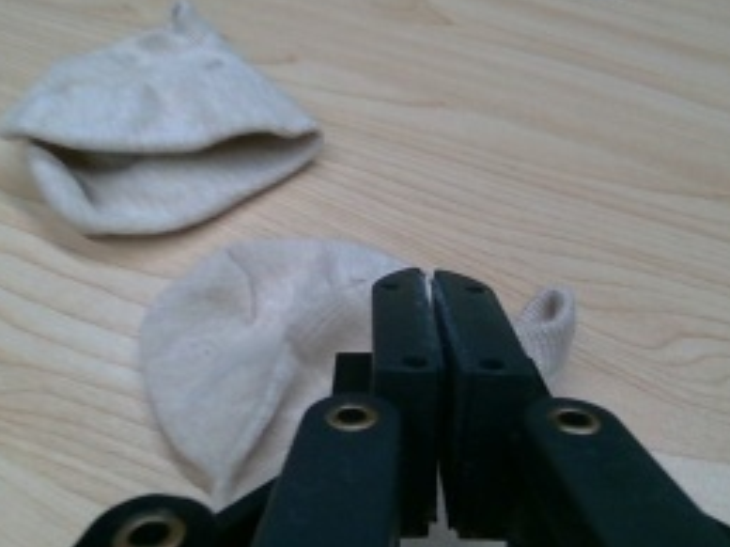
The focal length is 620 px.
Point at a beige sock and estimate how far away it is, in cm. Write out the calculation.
Position in the image: (159, 128)
Edges: (40, 190), (260, 74)
Size in the image = sqrt((260 - 40)^2 + (190 - 74)^2) = 249 px
Real size: about 8.3 cm
Distance = focal length * real size / size in the image = 620 * 8.3 / 249 = 20.7 cm
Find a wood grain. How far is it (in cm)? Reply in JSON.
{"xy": [683, 148], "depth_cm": 23.1}
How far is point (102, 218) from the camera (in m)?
0.179
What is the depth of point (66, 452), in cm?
14.2
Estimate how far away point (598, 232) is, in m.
0.200
